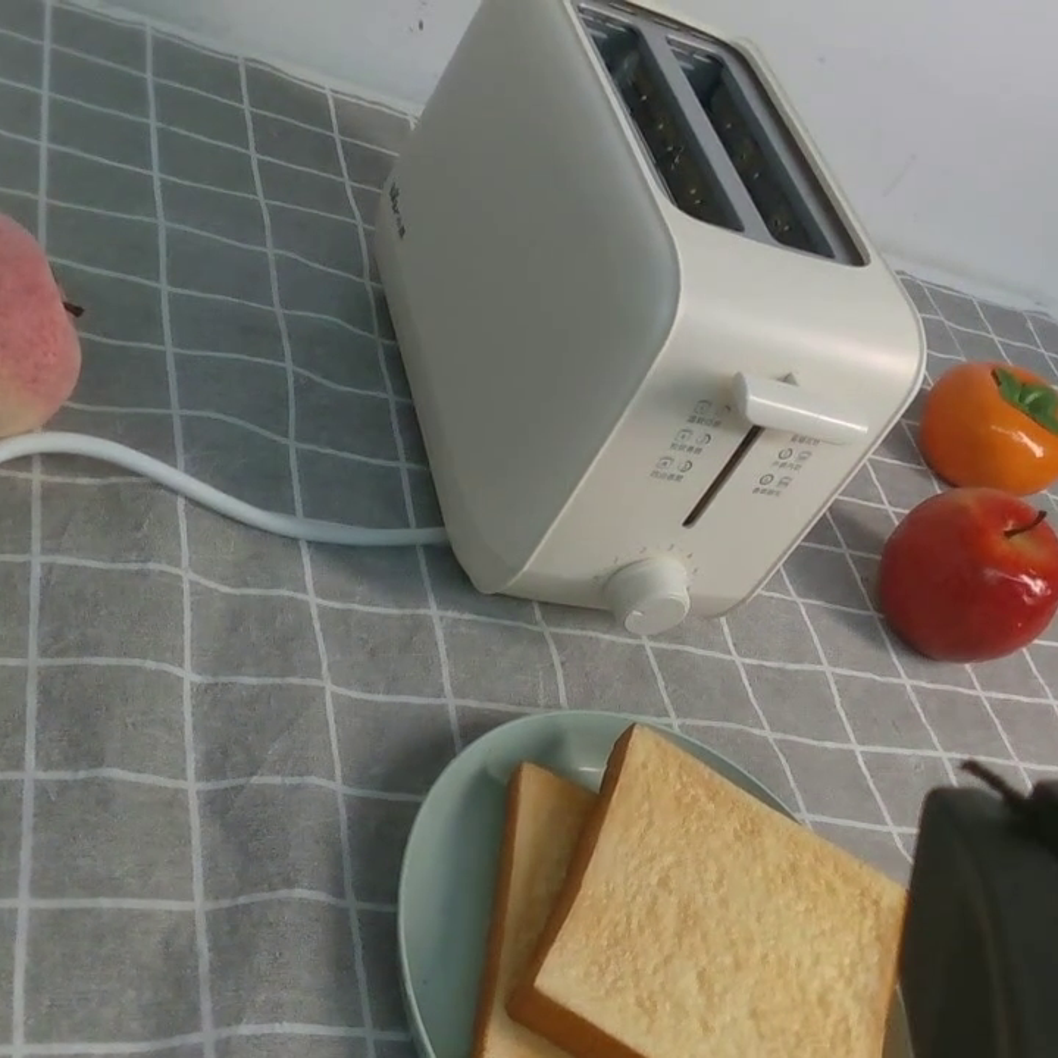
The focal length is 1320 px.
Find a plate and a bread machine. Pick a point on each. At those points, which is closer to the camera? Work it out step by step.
Plate: at (563, 739), depth ≈ 47.0 cm
Bread machine: at (654, 318), depth ≈ 40.3 cm
Depths: 40.3 < 47.0
Answer: bread machine
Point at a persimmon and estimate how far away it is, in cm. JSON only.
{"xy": [1001, 435], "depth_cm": 70.6}
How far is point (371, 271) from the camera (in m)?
0.628
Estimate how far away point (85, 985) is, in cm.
35.2
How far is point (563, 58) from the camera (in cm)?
46.7
